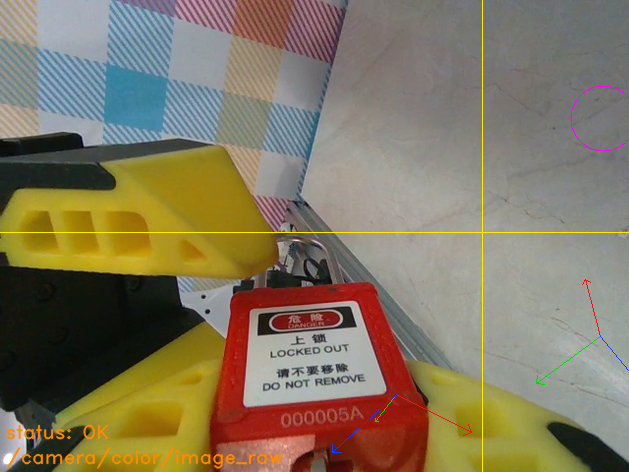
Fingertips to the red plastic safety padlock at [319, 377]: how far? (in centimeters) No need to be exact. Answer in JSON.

{"value_cm": 2}

